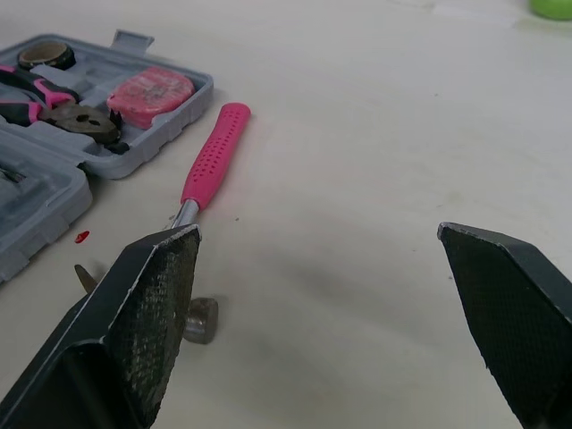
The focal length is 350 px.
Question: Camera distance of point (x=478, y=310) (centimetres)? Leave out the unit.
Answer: 8.2

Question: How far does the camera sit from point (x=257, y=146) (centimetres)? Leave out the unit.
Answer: 24.9

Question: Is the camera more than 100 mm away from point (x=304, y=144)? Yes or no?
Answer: yes

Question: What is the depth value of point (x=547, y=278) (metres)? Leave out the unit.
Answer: 0.064

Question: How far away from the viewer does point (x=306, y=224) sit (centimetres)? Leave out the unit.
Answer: 19.9

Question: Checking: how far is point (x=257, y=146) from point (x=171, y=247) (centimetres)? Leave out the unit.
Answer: 17.9

